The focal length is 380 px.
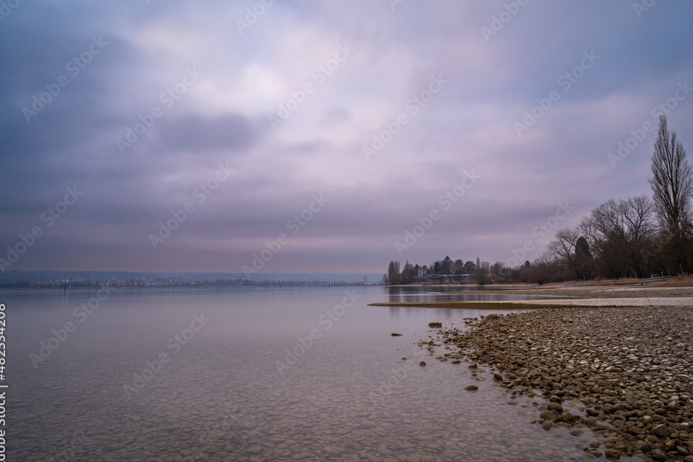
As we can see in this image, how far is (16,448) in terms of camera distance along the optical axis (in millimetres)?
6606

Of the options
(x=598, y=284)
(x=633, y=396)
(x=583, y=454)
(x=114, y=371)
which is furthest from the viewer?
(x=598, y=284)

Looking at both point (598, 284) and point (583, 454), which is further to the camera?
point (598, 284)

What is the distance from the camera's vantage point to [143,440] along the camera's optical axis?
6.80m

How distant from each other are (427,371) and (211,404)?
20.5 ft

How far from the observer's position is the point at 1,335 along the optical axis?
70.7 feet

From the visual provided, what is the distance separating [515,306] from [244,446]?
105 feet

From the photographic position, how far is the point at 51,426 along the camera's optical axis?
7.65 meters

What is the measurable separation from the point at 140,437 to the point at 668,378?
1048cm

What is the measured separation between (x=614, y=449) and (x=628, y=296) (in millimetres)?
35784

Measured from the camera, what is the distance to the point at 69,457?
618 centimetres

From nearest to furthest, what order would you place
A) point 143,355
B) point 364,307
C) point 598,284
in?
point 143,355 < point 364,307 < point 598,284

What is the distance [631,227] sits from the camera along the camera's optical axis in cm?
6906

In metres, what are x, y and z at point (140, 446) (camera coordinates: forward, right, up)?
(6.54, -3.52, -3.71)

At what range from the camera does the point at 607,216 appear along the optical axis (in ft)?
240

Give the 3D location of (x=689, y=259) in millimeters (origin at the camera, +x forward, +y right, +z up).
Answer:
(46548, 42872, -3643)

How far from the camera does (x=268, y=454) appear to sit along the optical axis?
614 cm

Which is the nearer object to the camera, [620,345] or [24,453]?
[24,453]

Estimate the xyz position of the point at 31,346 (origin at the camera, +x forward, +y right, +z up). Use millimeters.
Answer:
(18171, -14864, -5469)

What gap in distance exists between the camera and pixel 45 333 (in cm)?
2313

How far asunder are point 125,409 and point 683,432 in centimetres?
1050

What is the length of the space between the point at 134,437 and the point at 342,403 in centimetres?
420

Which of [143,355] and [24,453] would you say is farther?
[143,355]
